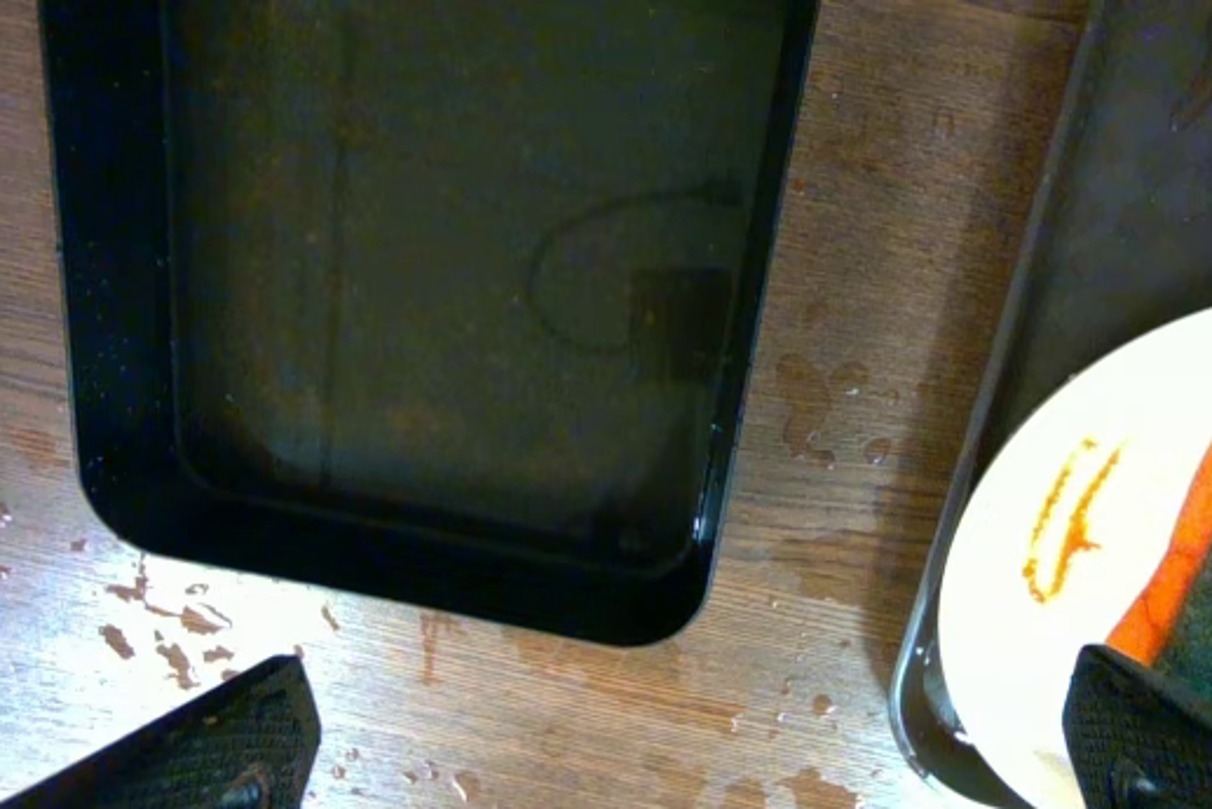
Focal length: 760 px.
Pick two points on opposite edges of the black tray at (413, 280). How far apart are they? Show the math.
Real size ≈ 18.9 cm
Edge pixels: (69, 323), (756, 323)
Size in pixels = 756 − 69 = 687 px
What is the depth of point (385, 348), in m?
0.243
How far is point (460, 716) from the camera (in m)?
0.282
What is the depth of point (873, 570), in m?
0.251
